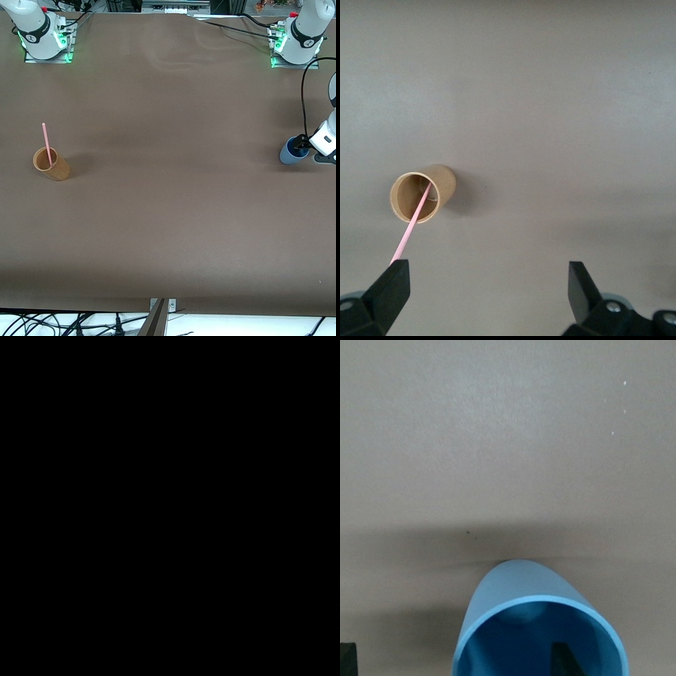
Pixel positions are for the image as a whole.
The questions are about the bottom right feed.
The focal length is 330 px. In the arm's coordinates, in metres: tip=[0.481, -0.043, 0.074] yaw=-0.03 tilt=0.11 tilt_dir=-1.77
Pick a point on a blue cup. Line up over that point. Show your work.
Blue cup: pixel (524, 597)
Where the gripper would land: (454, 649)
Gap right in the picture ~ 0.032 m
Gap up in the picture ~ 0.036 m
Picture right, in the arm's axes = (cos(yaw), sin(yaw)) = (cos(-0.03), sin(-0.03)) = (1.000, -0.030)
Picture up, in the arm's axes = (-sin(yaw), cos(yaw)) = (0.030, 1.000)
Move = gap right * picture right + gap up * picture up = 0.032 * (1.000, -0.030) + 0.036 * (0.030, 1.000) = (0.033, 0.035) m
New position = tip + move = (0.481, -0.043) + (0.033, 0.035) = (0.514, -0.008) m
Distance to move = sqrt(0.033**2 + 0.035**2) = 0.048 m
Lined up already (within 0.02 m)? 0.048 >= 0.02, so no
